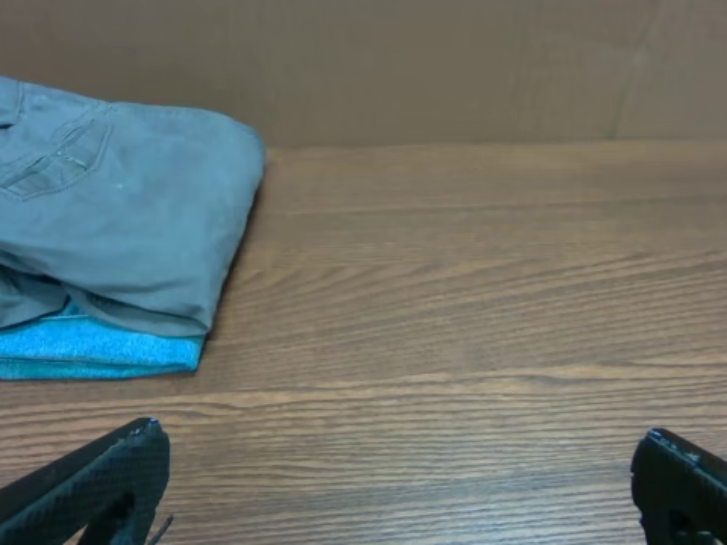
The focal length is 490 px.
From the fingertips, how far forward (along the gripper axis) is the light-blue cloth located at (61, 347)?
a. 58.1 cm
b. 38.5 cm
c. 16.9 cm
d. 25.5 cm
c
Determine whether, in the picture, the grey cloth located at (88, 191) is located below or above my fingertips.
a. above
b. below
a
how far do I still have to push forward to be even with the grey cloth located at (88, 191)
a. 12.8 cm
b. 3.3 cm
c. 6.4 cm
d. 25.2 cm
d
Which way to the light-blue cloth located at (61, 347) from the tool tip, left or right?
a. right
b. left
b
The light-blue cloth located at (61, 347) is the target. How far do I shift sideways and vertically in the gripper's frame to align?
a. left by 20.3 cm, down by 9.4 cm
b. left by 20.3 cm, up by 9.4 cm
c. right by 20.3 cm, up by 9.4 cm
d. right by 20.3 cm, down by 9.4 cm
a
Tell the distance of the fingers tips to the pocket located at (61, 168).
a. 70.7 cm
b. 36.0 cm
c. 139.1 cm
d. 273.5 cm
b
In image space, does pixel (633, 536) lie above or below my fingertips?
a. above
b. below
b
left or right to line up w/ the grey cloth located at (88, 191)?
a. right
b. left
b
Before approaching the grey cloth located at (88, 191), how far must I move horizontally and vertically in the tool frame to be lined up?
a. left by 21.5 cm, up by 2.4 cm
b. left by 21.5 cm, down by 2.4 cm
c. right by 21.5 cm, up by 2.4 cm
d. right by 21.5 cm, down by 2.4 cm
b
